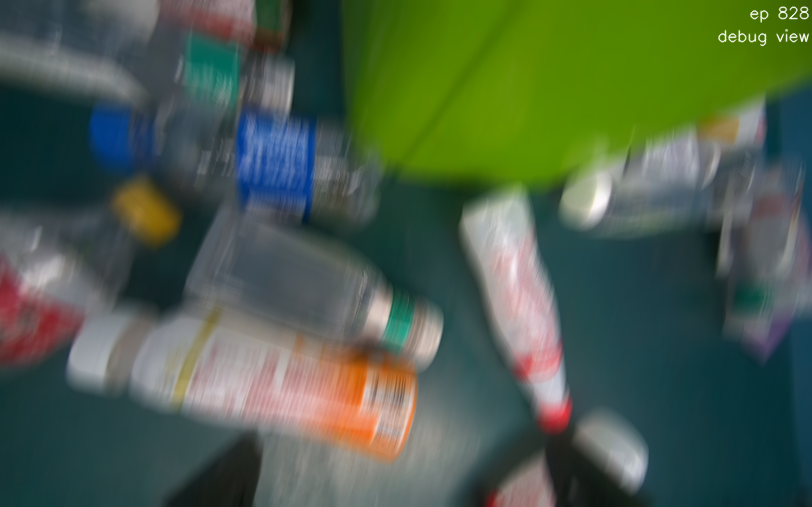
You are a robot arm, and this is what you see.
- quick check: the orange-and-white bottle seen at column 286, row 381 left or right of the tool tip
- left
